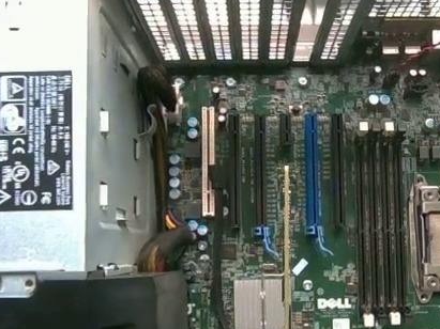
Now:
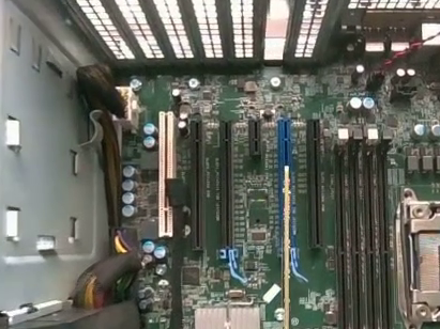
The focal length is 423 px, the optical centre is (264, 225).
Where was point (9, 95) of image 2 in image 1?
[101, 91]
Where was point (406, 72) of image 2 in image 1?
[418, 72]
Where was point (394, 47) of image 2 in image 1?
[407, 50]
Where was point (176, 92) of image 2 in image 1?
[216, 89]
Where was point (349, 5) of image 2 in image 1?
[370, 14]
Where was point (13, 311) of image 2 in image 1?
[105, 266]
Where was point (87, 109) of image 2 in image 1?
[143, 104]
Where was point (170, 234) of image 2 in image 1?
[212, 213]
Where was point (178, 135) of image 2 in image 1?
[217, 127]
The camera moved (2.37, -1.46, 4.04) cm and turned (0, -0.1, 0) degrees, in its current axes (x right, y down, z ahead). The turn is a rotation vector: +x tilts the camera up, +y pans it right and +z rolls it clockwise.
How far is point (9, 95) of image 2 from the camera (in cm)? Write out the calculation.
Match in image 1: (101, 91)
Lens distortion: small
Without the rotation = (101, 91) rotated by (0, 0.1, 0) degrees = (102, 91)
Disparity in x = 102 - 9 = 93 px
Pixels from centre = 102 - 264 = -162 px
Depth = (focal length · move right - pixels from centre · move ahead) / disparity = (423 · 2.37 - (-162) · 4.04) / 93 = (1002.51 - (-654.48)) / 93 = 1656.99 / 93 = 17.8 cm
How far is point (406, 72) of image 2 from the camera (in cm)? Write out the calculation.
Match in image 1: (418, 72)
Lens distortion: small
Without the rotation = (418, 72) rotated by (0, 0.1, 0) degrees = (419, 72)
Disparity in x = 419 - 406 = 13 px
Pixels from centre = 419 - 264 = 155 px
Depth = (focal length · move right - pixels from centre · move ahead) / disparity = (423 · 2.37 - 155 · 4.04) / 13 = (1002.51 - 626.2) / 13 = 376.31 / 13 = 28.9 cm
